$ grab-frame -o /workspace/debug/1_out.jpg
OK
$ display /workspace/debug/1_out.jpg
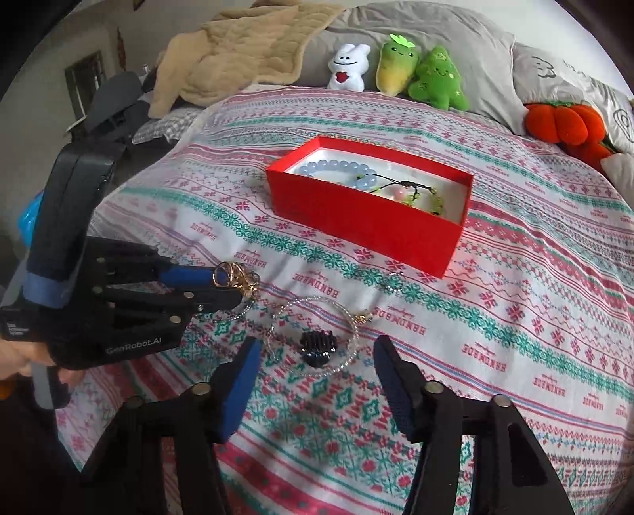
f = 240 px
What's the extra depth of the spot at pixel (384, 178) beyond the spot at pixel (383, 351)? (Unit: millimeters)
109
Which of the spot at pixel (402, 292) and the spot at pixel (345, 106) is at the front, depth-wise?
spot at pixel (402, 292)
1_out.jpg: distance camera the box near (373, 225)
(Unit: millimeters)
187
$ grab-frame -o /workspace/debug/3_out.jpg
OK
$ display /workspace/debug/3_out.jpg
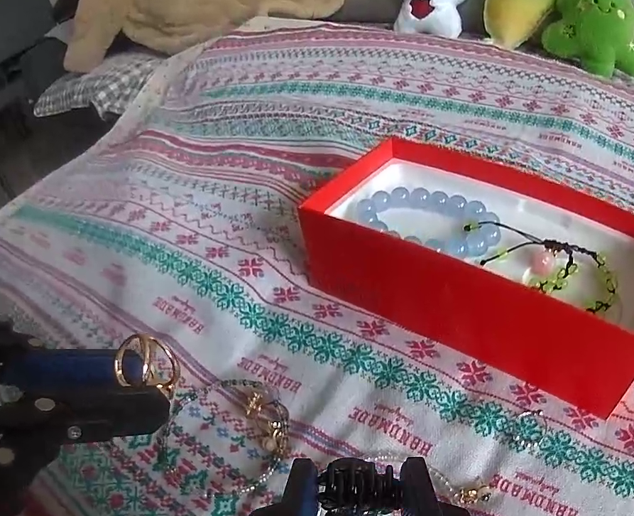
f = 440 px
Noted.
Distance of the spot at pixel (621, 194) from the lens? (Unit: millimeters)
284
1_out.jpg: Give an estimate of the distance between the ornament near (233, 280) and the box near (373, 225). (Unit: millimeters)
121
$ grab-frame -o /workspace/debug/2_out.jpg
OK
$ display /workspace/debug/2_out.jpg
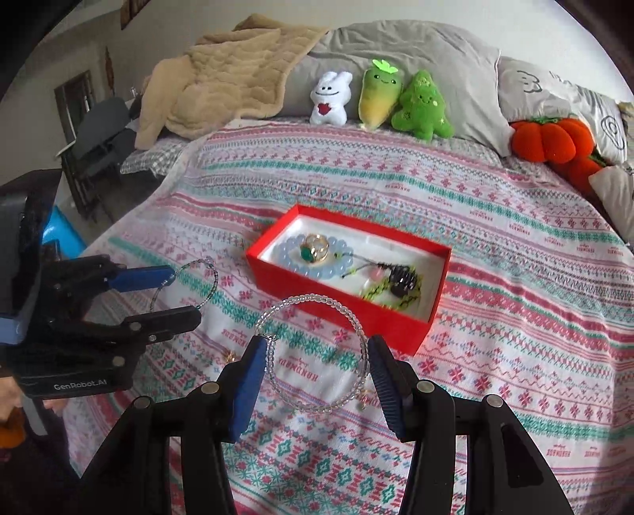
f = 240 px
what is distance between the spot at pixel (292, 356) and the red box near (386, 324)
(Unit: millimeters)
86
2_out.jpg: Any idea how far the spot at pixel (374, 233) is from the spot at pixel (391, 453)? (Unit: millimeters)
203
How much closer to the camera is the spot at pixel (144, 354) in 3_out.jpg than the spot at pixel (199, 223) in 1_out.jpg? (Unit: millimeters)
77
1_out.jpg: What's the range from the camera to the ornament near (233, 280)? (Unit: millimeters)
195
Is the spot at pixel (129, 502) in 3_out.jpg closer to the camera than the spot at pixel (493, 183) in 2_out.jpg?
yep
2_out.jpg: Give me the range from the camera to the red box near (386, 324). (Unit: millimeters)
184
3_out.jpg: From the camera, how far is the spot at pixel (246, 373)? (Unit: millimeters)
214
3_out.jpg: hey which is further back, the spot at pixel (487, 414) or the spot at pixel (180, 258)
spot at pixel (180, 258)
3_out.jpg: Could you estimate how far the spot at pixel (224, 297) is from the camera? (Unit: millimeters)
240
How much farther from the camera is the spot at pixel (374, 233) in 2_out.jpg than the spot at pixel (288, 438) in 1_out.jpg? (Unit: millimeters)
126
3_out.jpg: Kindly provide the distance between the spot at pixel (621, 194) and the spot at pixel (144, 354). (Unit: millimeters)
342
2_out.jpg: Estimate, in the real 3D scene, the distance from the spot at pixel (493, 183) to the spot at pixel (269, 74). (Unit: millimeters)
771
